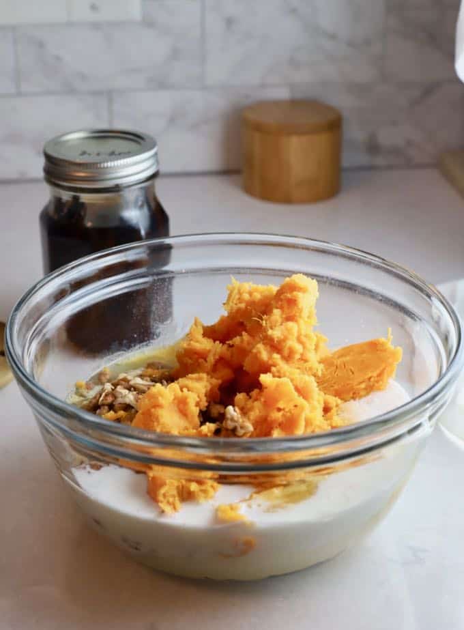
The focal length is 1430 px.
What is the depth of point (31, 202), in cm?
118.6
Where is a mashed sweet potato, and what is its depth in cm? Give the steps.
Position in the image: (259, 376)
Edges: (140, 427), (388, 335)
Size in the image = √((388 - 140)² + (427 - 335)²) = 265 px
True size ≈ 13.7 cm
Depth = focal length · true size / size in the image = 1430 · 13.7 / 265 = 73.9 cm
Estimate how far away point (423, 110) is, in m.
1.243
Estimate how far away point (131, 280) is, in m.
0.850
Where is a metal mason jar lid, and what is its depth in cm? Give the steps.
Position in the image: (99, 159)
Edges: (45, 162), (157, 155)
Size in the image = √((157 - 45)² + (162 - 155)²) = 112 px
True size ≈ 7.1 cm
Depth = focal length · true size / size in the image = 1430 · 7.1 / 112 = 90.7 cm
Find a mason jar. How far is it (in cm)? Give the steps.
Position in the image: (107, 221)
Edges: (93, 131), (123, 348)
Size in the image = √((123 - 93)² + (348 - 131)²) = 219 px
True size ≈ 13.9 cm
Depth = focal length · true size / size in the image = 1430 · 13.9 / 219 = 90.8 cm
